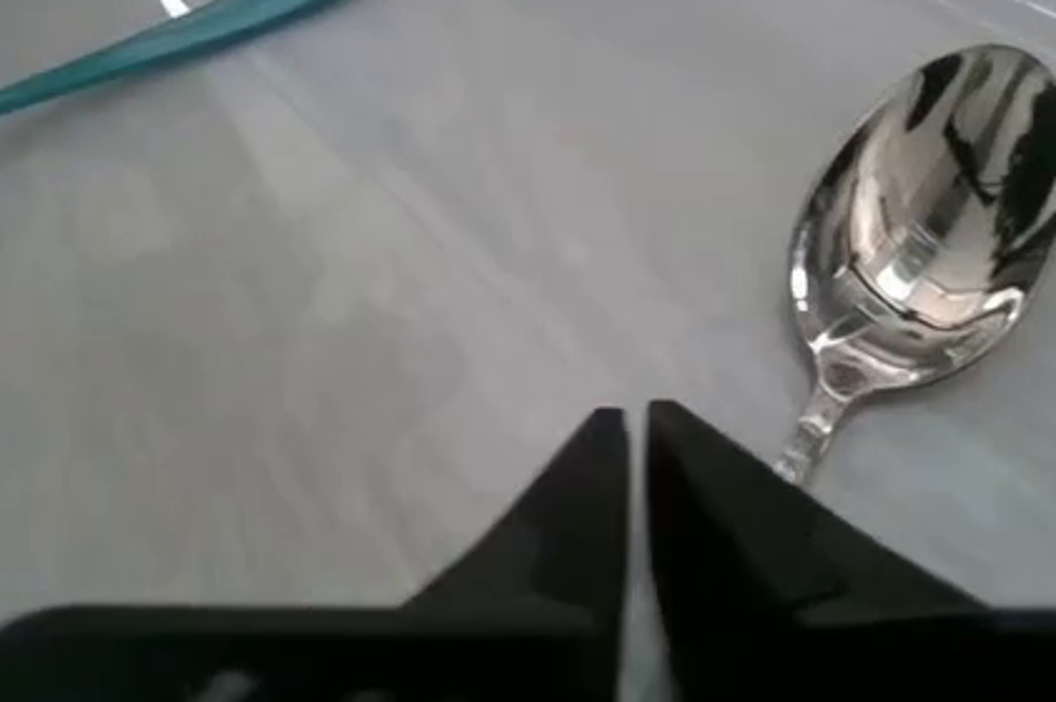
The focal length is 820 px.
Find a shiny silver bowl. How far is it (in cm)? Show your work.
Pixel: (941, 166)
Edge pixels: (801, 210), (1017, 323)
Size in the image = √((1017 − 801)² + (323 − 210)²) = 244 px
Real size ≈ 3.4 cm
Depth = focal length × real size ÷ size in the image = 820 × 3.4 ÷ 244 = 11.4 cm
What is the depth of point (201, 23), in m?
0.15
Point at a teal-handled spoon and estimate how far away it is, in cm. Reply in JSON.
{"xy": [181, 41], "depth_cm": 15.2}
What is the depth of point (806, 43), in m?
0.15
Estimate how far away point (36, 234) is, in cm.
13.6
